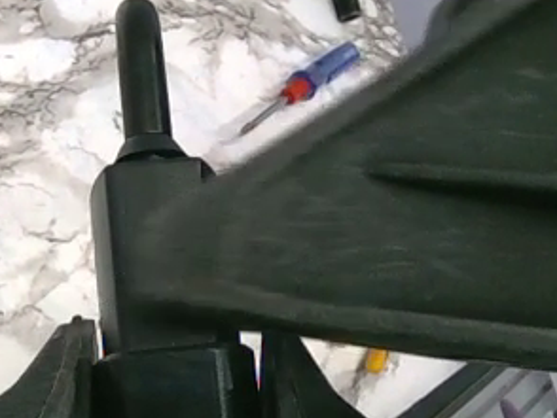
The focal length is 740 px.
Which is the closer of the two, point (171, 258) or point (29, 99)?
point (171, 258)

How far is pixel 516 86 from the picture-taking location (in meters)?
0.11

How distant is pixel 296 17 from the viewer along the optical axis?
61.7 cm

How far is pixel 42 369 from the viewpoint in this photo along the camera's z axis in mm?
111

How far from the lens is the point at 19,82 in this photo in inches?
15.47

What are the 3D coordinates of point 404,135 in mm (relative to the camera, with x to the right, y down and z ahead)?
(18, -10, 108)

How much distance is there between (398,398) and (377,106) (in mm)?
496

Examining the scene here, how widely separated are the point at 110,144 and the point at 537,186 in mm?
353

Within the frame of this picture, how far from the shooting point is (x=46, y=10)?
16.61 inches

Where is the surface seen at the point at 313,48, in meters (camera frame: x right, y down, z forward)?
(0.028, -0.132, 0.624)

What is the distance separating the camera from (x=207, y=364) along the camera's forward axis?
4.24 inches

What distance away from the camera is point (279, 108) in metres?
0.55

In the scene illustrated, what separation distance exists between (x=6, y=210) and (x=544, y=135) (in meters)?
0.31

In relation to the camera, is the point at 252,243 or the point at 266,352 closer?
the point at 252,243

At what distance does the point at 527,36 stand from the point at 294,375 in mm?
60

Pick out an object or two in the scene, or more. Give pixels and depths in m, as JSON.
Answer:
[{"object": "key", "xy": [171, 398], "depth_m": 0.105}]

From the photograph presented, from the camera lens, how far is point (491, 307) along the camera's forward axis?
104mm

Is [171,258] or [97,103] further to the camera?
[97,103]
